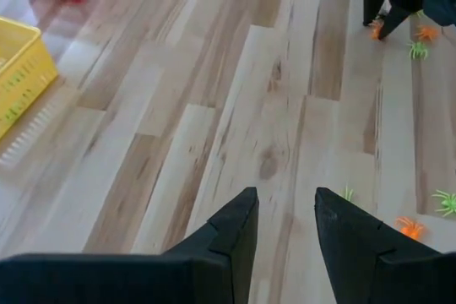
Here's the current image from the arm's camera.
Relative to the gripper's fingertips, the green spider at (451, 202) is positioned 7.1 inches to the right, 3.4 inches down and 5.9 inches forward.
The TCP, moving up or down in the tool frame to center on the orange spider at (409, 226), needs to go 4.1 inches down.
In the pointing direction, the distance still to close between the jaws and the yellow basket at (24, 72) is 8.0 inches.
With respect to the fingers, the yellow basket is located on the left.
In gripper coordinates, the vertical delta from the gripper's pointing axis to the yellow basket is 1.5 inches up.
